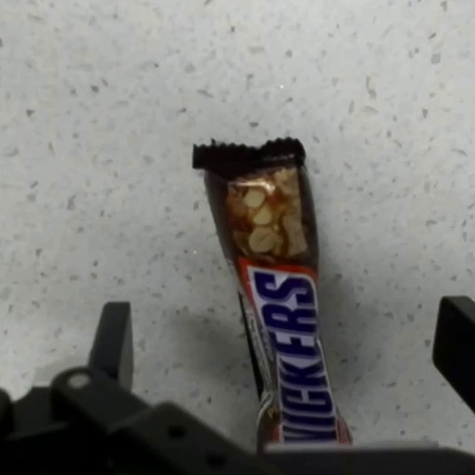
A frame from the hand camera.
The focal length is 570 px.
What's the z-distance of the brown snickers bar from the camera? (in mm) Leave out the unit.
166
